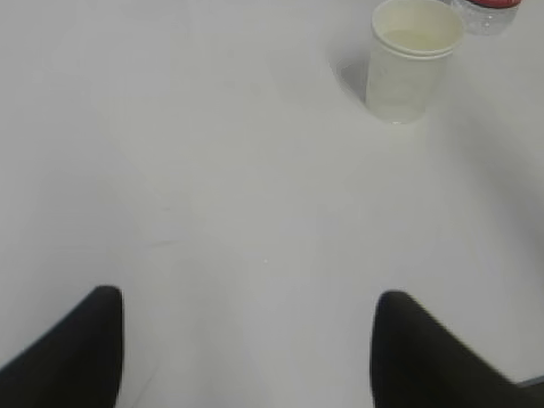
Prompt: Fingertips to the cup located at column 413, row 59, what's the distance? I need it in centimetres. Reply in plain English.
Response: 34.6 centimeters away.

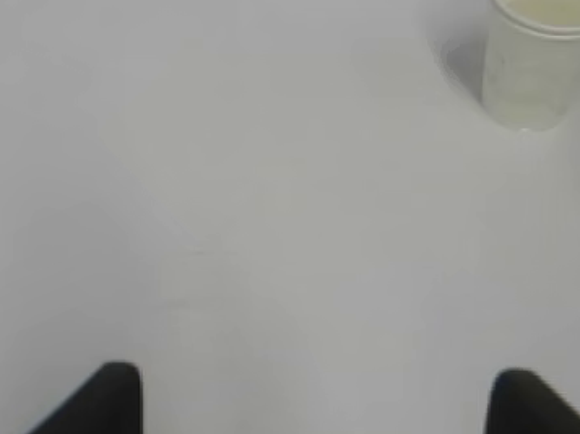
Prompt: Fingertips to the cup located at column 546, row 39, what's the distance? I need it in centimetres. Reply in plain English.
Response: 34.7 centimeters away.

